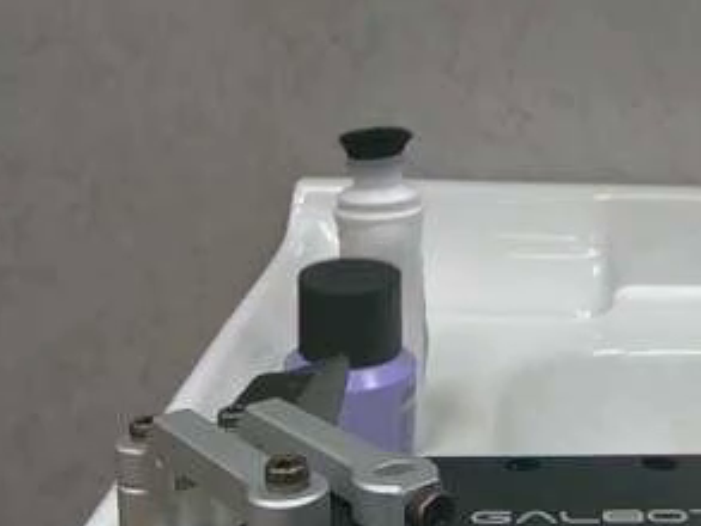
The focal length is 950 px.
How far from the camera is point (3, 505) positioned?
2.600 feet

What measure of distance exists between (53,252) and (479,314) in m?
0.317

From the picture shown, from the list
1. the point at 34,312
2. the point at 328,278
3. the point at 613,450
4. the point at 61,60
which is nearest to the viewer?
the point at 328,278

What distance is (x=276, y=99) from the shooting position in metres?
0.662

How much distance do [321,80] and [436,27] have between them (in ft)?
0.286

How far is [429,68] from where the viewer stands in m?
0.640

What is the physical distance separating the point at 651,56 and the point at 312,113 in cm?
23.9

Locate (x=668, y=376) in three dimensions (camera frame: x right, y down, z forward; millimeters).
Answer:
(189, 68, 547)

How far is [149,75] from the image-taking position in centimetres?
67.0

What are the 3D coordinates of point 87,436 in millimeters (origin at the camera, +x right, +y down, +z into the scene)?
(-191, 126, 764)

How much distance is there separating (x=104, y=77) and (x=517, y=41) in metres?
0.285

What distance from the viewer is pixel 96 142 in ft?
2.263

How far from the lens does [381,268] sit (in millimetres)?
320

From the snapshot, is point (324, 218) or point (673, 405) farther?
point (324, 218)

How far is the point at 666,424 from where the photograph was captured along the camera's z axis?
542 millimetres

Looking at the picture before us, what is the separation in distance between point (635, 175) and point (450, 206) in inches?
5.26

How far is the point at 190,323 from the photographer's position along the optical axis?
72.4 centimetres

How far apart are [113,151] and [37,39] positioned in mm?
90

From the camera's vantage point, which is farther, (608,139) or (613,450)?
(608,139)

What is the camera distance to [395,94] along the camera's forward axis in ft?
2.130

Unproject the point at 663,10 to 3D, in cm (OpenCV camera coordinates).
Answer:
(21.2, -17.1, 60.5)

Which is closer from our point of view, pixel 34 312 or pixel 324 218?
pixel 324 218

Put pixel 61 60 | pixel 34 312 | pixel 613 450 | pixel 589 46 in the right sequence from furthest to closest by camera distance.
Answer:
pixel 34 312 → pixel 61 60 → pixel 589 46 → pixel 613 450
